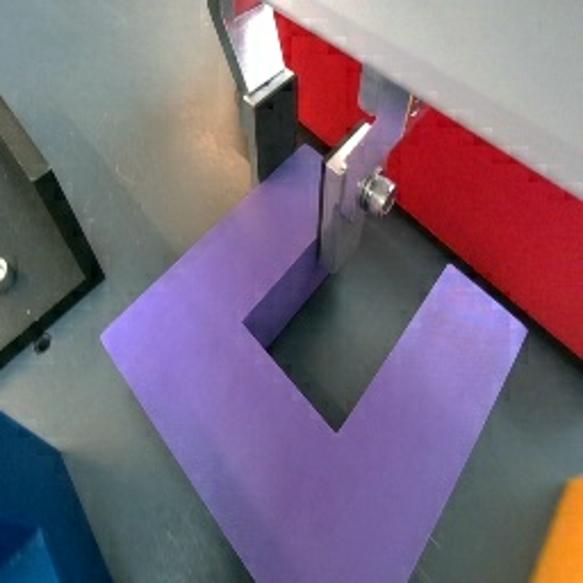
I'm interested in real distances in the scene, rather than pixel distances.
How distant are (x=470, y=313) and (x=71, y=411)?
0.497ft

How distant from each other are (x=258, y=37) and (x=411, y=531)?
0.449ft

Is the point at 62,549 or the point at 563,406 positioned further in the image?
the point at 563,406

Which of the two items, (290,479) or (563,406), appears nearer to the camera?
(290,479)

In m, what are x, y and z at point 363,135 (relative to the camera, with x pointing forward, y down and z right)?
(0.120, -0.040, 0.027)

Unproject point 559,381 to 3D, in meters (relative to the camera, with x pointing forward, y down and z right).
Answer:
(0.145, 0.028, 0.113)

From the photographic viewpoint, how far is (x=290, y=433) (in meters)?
0.110

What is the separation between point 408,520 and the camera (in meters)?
0.101

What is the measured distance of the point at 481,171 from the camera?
0.452 ft

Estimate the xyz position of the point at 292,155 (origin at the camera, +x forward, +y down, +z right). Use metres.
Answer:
(0.166, -0.047, 0.004)

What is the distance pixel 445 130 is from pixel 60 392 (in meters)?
0.169

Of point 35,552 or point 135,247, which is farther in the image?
point 135,247

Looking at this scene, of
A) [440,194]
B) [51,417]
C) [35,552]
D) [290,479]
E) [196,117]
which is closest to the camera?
[35,552]

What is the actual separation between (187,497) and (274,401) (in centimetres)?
4.1

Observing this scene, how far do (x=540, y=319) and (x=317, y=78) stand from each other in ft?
0.428

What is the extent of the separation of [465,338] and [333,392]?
0.166 ft

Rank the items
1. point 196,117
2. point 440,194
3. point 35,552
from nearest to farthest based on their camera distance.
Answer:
point 35,552
point 440,194
point 196,117

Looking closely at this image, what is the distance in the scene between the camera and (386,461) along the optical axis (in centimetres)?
10.8

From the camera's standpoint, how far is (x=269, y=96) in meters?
0.140

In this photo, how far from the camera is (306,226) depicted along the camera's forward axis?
0.148 metres

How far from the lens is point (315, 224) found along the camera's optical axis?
149 mm

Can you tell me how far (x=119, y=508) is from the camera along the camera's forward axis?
4.72 inches

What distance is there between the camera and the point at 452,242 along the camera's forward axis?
16.3 centimetres
